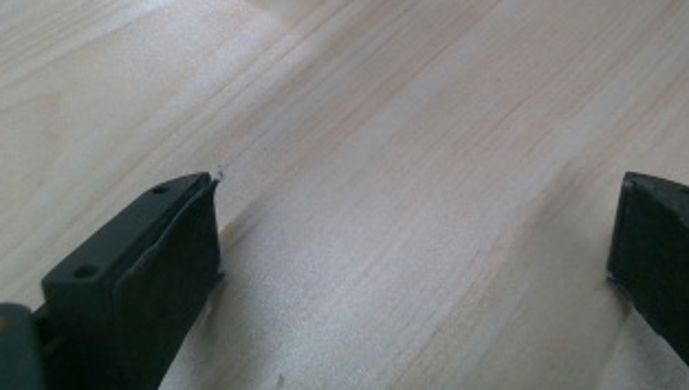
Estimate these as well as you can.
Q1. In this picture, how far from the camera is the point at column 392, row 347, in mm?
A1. 98 mm

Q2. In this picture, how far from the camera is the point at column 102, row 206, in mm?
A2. 114 mm

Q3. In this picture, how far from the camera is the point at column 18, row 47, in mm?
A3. 136 mm

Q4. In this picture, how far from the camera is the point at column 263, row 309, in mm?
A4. 103 mm

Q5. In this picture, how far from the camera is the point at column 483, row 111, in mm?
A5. 121 mm

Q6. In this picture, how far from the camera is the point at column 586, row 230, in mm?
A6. 107 mm

